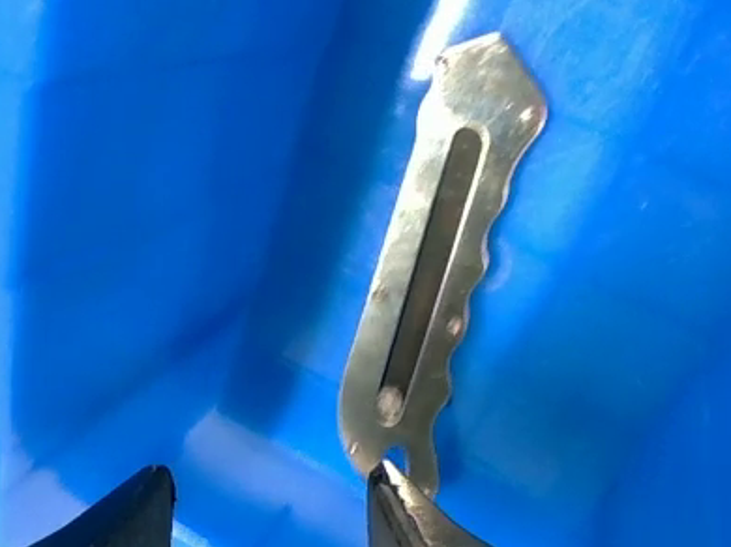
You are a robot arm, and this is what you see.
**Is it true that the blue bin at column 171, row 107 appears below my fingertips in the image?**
no

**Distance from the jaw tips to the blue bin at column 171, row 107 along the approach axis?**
5.1 cm

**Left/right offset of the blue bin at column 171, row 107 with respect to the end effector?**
1.8 cm left

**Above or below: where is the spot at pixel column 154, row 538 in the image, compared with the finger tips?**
below

